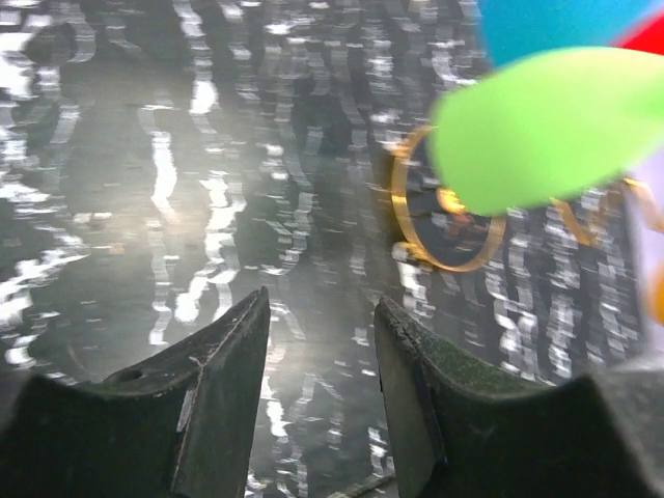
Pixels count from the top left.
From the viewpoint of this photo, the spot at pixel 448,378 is 0.072 m away.
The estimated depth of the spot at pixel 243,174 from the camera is 0.328 m.
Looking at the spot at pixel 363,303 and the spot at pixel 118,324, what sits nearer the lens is the spot at pixel 118,324.
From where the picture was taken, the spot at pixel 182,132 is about 0.305 m away.
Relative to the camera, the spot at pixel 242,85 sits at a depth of 0.333 m.
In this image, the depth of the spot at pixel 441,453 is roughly 0.062 m.
